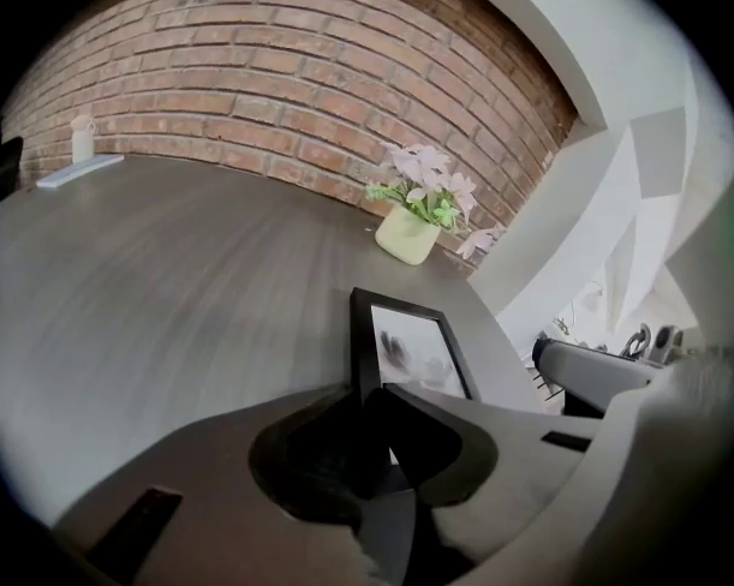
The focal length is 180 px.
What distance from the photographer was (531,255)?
1.403 feet

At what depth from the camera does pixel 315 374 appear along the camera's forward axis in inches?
4.20

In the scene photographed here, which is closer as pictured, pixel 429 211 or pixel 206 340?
pixel 206 340

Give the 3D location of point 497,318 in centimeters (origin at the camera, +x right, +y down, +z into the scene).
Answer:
(42.8, 8.5, 51.3)

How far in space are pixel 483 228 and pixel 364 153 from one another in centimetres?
43.2

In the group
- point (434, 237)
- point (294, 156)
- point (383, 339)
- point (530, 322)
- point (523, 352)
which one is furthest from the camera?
point (523, 352)

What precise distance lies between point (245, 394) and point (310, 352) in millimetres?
48

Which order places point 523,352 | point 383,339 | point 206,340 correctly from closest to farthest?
point 206,340 < point 383,339 < point 523,352

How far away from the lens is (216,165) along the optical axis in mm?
306

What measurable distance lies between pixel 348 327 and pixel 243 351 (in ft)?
0.263

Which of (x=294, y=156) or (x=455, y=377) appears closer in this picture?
(x=455, y=377)

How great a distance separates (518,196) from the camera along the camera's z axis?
0.440 m

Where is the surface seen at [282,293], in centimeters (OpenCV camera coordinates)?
(-7.0, 0.1, 14.2)

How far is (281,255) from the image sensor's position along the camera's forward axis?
177 mm

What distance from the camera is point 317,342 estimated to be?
12.4cm

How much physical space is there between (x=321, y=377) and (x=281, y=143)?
1.544 ft

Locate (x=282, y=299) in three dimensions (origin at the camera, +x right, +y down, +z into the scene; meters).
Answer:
(-0.068, 0.005, 0.138)

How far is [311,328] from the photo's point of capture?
131 mm

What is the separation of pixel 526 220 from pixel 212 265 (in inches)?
29.82

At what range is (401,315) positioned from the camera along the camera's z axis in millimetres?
159

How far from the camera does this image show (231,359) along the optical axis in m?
0.088

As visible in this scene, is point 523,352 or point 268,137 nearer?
point 268,137

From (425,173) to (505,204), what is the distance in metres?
0.456
